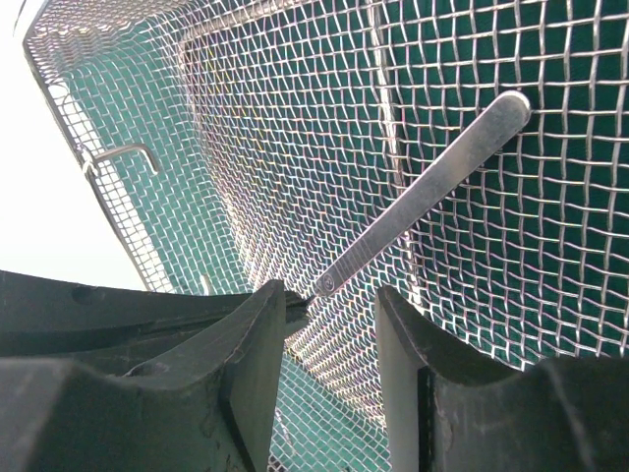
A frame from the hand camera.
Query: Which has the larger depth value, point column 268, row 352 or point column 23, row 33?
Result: Point column 23, row 33 is deeper.
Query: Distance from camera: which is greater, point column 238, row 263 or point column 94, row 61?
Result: Point column 238, row 263 is deeper.
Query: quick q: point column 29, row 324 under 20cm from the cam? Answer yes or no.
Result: yes
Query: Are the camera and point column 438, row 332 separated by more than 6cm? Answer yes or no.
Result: yes
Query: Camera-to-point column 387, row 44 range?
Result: It's 11.3cm away.
